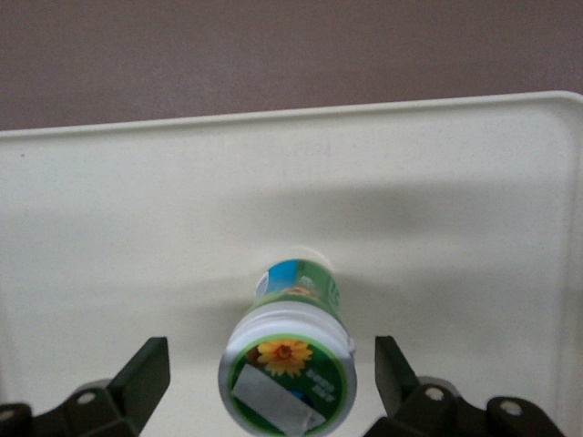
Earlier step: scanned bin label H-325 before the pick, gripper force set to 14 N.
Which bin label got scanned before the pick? H-325
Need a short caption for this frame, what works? Gripper over a tub in a white tray
What's the camera depth reading for pixel (501, 309)? Roughly is fine. approx. 21 cm
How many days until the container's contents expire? I can't tell the expiry date from this photo.
What is the Euclidean distance between pixel (504, 394) and the tray located at (109, 236)? Roughly is fine. approx. 27 cm
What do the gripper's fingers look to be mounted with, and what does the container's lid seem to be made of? Metal screws; the lid looks like plastic
